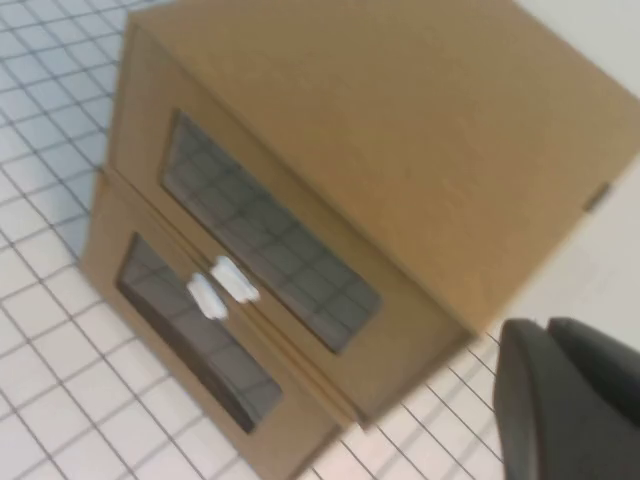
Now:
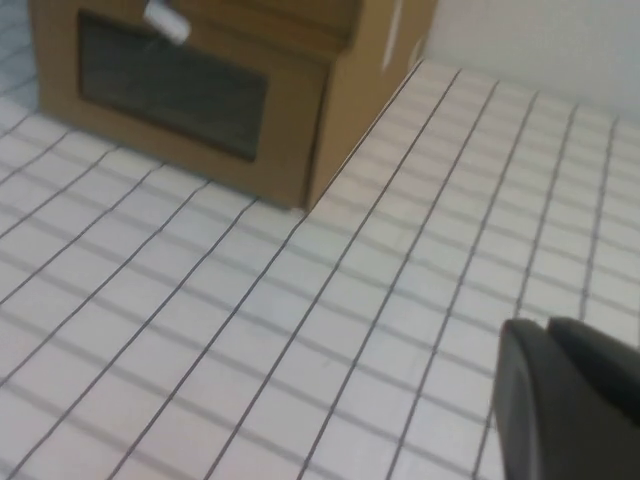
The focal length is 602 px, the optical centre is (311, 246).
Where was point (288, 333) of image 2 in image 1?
out of view
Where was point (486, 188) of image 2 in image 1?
out of view
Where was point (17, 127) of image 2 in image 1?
[51, 279]
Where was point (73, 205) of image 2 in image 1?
[63, 410]
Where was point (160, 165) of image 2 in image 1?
[166, 376]
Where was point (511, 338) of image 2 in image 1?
on the gripper
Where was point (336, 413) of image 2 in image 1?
out of view
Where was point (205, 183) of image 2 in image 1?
[200, 415]
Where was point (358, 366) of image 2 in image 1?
out of view
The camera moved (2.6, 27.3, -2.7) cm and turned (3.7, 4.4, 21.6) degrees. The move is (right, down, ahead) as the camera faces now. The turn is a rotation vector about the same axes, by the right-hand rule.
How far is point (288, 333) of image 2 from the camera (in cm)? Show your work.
Same point in image 1: out of view, so can't triangulate
Depth by eye: about 43.1 cm
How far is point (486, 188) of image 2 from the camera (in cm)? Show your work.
Same point in image 1: out of view, so can't triangulate
Depth by eye: about 58.7 cm
